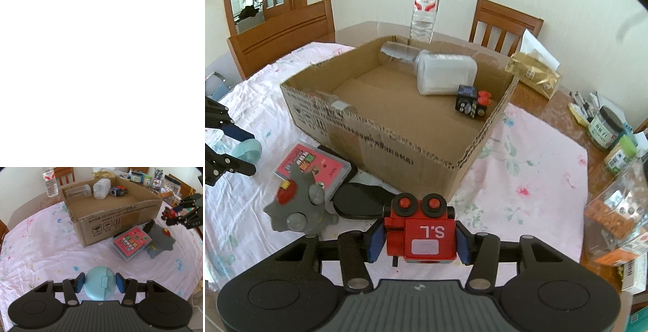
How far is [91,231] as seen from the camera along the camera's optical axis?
0.581ft

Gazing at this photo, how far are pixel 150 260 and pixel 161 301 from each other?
151 millimetres

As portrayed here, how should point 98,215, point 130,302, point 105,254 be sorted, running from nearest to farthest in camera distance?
1. point 130,302
2. point 98,215
3. point 105,254

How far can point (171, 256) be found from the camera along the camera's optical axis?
7.44 inches

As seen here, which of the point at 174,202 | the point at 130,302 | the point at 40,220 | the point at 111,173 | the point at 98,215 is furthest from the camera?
the point at 111,173

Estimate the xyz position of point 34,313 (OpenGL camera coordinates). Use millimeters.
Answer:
(-42, -39, -40)

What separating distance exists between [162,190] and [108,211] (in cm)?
42.0

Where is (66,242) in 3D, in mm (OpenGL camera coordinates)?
(-82, 25, -220)

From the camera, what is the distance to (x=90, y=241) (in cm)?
20.2

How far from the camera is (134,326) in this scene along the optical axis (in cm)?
3.6

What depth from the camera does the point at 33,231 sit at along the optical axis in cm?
24.8

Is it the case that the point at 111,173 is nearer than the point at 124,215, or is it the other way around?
the point at 124,215

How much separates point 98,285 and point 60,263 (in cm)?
10.5

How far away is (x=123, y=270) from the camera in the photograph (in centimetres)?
18.0

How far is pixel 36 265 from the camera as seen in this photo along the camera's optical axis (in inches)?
7.31

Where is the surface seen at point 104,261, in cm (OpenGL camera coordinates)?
(0.8, -1.9, -19.2)

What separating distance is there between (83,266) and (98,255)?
0.039 m

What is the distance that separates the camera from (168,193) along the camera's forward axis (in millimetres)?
304

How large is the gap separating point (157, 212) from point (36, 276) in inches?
14.25

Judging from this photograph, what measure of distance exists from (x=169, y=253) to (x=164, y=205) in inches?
10.52

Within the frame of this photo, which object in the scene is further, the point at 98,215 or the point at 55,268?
the point at 55,268

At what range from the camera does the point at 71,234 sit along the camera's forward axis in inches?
9.17
